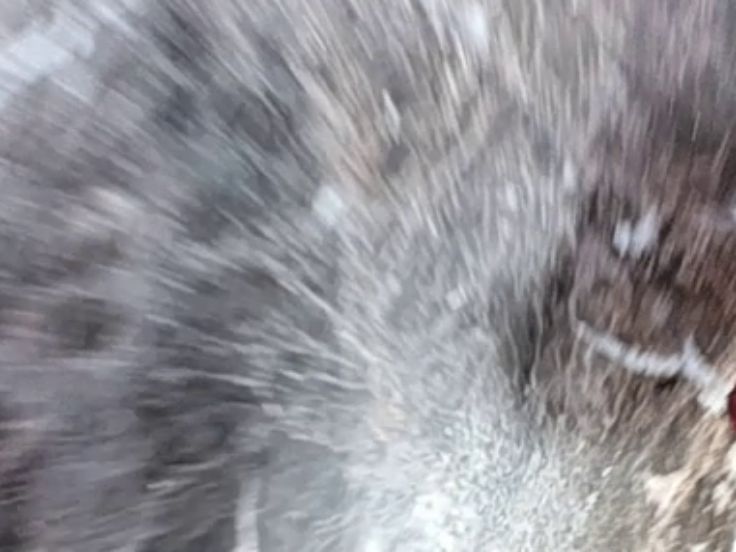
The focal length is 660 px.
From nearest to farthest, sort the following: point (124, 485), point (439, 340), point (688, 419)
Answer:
point (124, 485) < point (439, 340) < point (688, 419)

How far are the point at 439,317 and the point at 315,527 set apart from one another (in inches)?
2.45

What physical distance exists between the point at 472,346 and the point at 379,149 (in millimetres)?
57

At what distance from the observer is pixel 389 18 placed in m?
0.173

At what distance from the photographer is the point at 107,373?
0.147 m

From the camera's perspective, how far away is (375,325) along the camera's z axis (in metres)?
0.165

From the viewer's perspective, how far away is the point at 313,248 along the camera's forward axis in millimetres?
163

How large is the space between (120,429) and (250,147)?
7.5 cm

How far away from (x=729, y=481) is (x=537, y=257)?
10.7 cm

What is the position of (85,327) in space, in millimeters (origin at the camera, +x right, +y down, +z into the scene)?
(-66, 12, 146)

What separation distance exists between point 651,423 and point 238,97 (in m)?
0.151

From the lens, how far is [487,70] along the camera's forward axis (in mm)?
180

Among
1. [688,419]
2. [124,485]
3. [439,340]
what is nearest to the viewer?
[124,485]

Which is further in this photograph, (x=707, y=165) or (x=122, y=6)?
(x=707, y=165)

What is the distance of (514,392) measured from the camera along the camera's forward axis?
0.175m

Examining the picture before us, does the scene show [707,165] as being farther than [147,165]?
Yes

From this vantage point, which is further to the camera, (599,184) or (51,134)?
(599,184)

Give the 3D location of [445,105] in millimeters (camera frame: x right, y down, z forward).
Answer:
(21, -46, 175)

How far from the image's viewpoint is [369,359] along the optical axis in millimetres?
164

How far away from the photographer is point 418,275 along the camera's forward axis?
16.9 cm

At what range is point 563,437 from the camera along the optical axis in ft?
0.583

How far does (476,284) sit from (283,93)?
2.77 inches

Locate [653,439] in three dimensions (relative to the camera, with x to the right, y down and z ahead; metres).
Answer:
(0.088, 0.050, 0.187)
